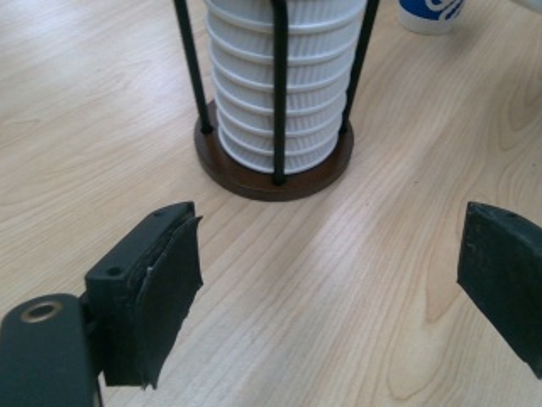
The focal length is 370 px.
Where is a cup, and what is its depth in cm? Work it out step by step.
Position in the image: (427, 16)
Edges: (398, 17), (456, 17)
Size in pixels = 456 - 398 = 58 px
Physical size ~ 5.5 cm
Distance from the camera = focal length * physical size / size in pixels = 370 * 5.5 / 58 = 35.1 cm
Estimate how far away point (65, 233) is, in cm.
20.4
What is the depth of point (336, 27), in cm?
16.1
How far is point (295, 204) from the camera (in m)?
0.226
